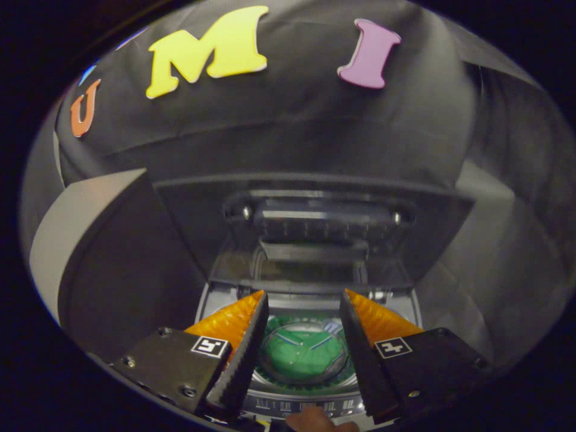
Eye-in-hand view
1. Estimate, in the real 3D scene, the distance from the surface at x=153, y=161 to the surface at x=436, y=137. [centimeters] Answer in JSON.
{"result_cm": 91.2}
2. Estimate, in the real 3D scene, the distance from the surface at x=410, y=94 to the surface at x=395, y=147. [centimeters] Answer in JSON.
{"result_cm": 21.1}
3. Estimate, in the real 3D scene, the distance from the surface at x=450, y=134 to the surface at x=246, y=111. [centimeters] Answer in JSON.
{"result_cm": 56.6}
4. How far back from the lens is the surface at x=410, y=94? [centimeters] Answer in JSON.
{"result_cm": 35.1}
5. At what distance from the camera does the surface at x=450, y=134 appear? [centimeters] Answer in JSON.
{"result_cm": 34.1}
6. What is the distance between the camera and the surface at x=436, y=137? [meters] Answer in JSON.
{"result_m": 0.378}
